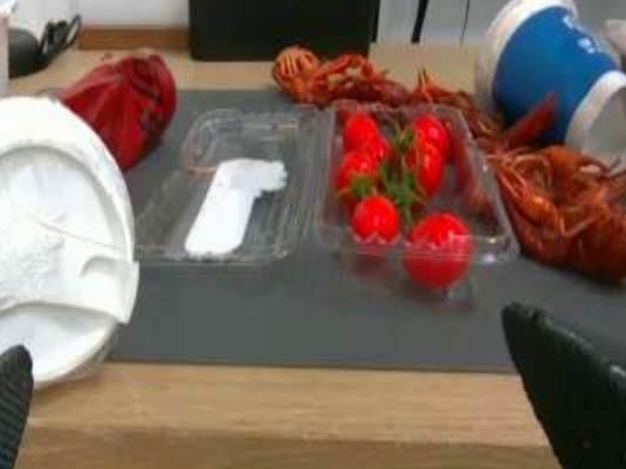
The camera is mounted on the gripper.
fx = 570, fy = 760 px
Along the viewing direction, how far away is the spot at pixel (74,53)?
Maybe 0.720 m.
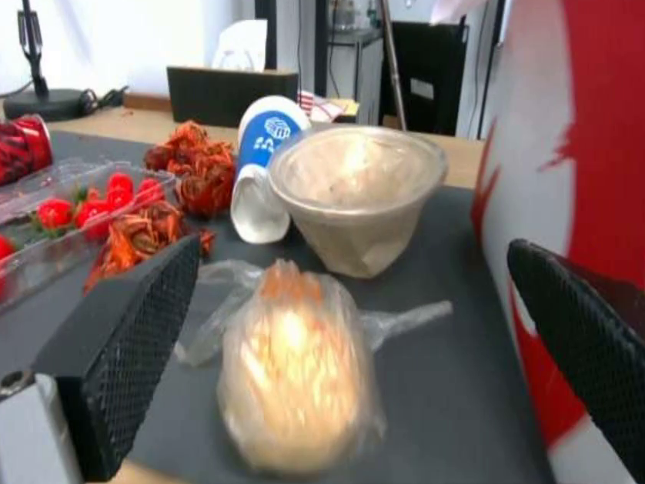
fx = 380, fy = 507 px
Along the viewing direction, how far away is the spot at pixel (158,436)?
Maybe 0.208 m.
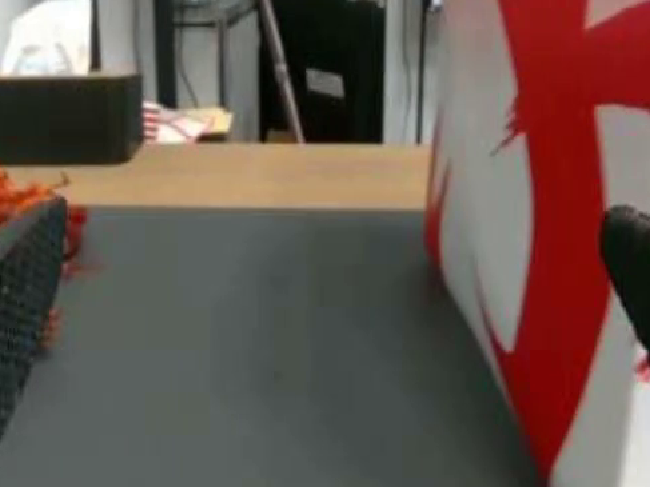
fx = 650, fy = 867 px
Along the viewing direction, how far away is the spot at pixel (402,204)?
Maybe 0.619 m.
